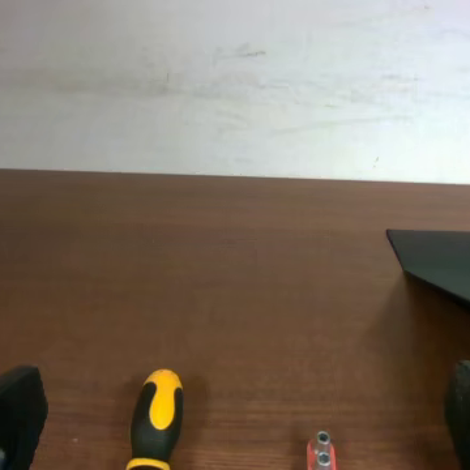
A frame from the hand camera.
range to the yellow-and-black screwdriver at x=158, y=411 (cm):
24.8
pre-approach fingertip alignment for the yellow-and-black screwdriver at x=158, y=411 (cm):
left by 5.2 / down by 13.0
